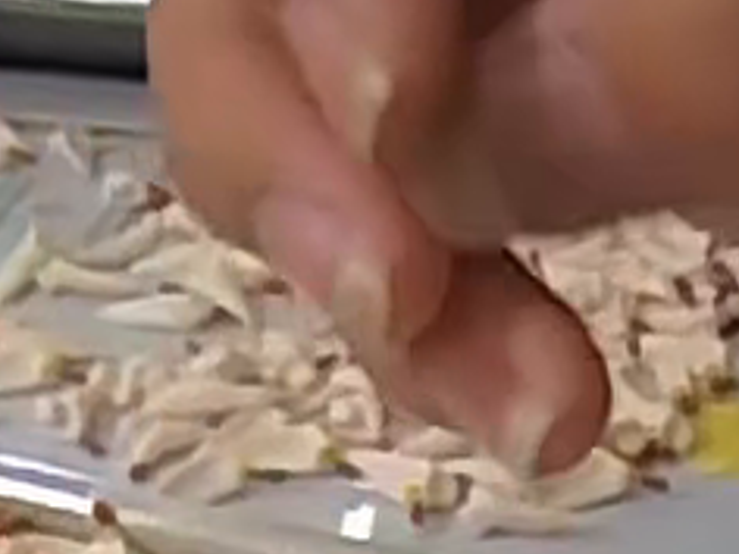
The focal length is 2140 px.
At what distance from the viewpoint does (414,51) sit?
0.144 meters

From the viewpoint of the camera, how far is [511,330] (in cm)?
15.8

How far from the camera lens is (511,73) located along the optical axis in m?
0.154

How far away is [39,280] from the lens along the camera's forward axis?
1.064 feet

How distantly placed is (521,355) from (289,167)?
2.2cm

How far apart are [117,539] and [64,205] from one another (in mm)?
121

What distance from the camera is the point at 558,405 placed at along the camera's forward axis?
0.156 m

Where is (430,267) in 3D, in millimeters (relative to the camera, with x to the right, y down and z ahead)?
(4, -1, 152)

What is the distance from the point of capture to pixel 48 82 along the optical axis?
412 mm

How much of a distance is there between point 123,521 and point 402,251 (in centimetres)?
10.7

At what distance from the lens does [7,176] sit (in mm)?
371

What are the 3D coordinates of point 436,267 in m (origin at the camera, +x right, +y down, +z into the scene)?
(0.005, -0.001, 0.152)

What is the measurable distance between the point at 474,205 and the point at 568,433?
1.8cm

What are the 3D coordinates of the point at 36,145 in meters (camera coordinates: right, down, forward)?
(-0.059, -0.023, 0.380)

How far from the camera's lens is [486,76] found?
0.155 m

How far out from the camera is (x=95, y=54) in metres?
0.401

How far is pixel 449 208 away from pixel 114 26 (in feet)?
0.814
